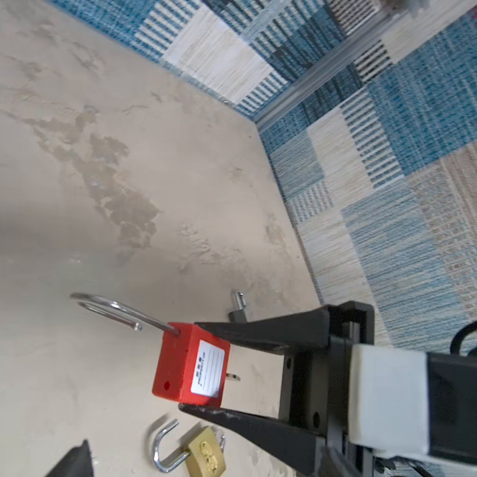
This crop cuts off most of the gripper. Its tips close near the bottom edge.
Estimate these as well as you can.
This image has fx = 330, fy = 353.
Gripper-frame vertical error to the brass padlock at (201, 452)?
21.8 centimetres down.
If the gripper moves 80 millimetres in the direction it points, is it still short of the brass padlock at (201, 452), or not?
Yes.
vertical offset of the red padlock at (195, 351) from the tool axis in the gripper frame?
2.3 centimetres down.
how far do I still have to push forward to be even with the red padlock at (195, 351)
8.0 centimetres.
